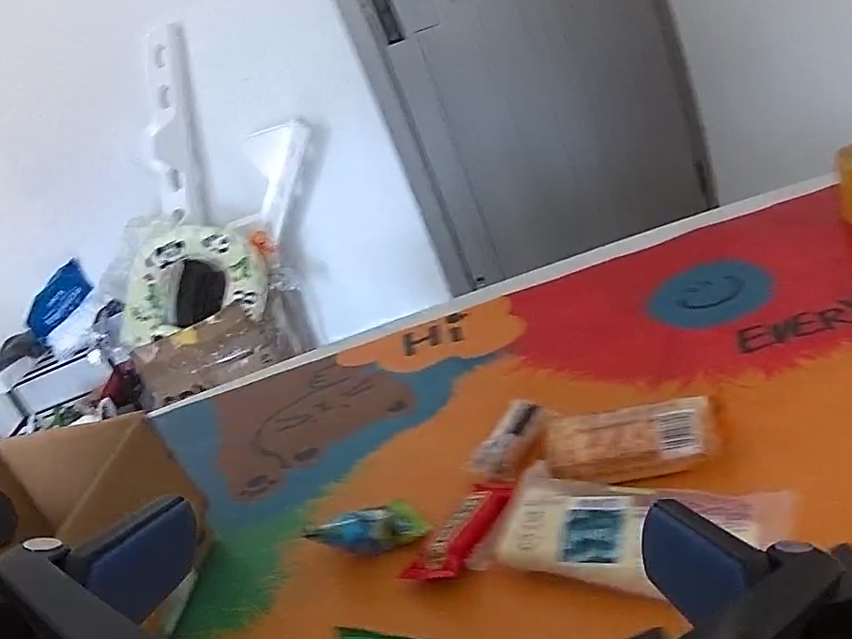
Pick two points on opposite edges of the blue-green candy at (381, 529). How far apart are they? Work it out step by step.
Actual size: about 5.7 cm
Edges: (316, 541), (424, 522)
Apparent size = sqrt((424 - 316)^2 + (541 - 522)^2) = 110 px
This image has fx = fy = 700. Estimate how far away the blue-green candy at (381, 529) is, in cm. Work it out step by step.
Depth = focal length * actual size / apparent size = 700 * 5.7 / 110 = 36.3 cm
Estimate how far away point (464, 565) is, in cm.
31.9
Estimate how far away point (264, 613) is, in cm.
34.8
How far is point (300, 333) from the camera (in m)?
2.041
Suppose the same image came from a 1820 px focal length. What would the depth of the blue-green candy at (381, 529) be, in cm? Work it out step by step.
Depth = focal length * actual size / apparent size = 1820 * 5.7 / 110 = 94.3 cm
